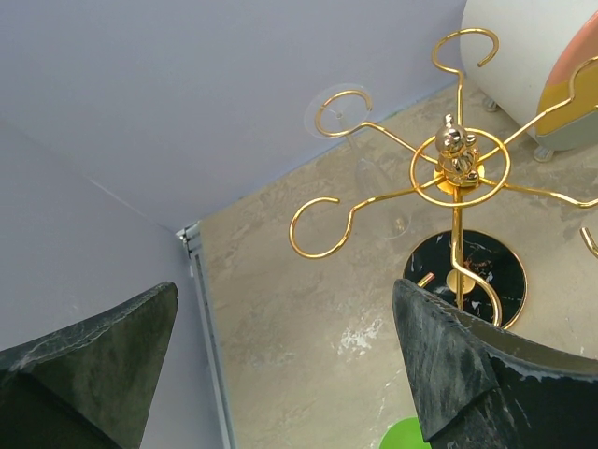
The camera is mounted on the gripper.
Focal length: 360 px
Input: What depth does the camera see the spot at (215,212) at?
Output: ~74.2 cm
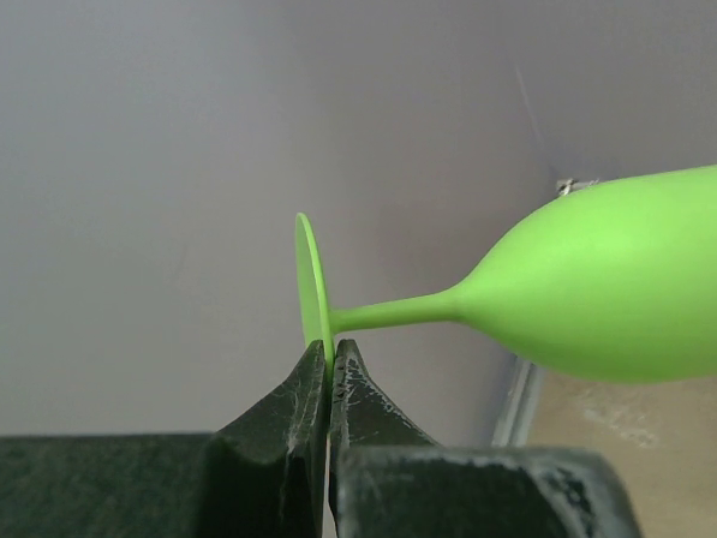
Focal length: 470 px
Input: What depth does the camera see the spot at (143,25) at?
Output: ~23.0 cm
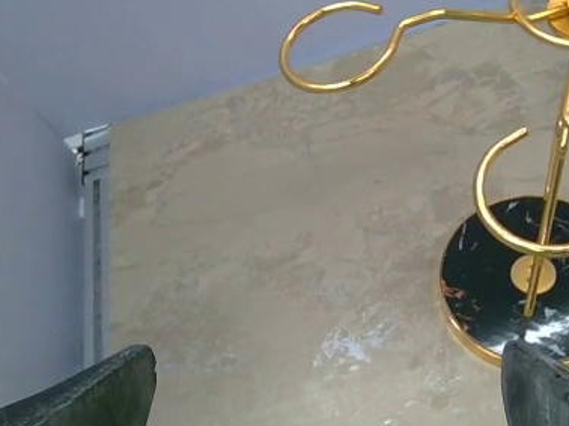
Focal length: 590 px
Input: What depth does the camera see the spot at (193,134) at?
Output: ~67.6 cm
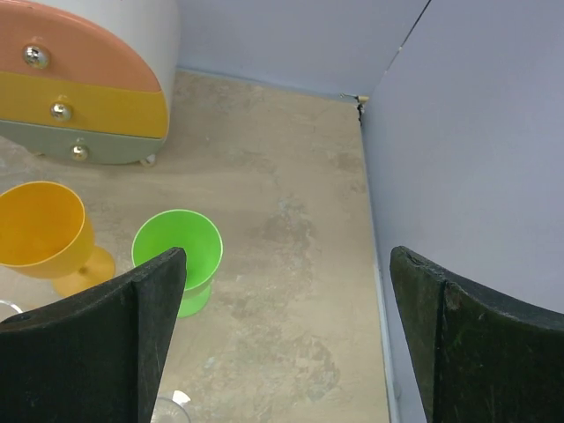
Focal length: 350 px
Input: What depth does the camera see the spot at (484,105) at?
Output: ~41.5 cm
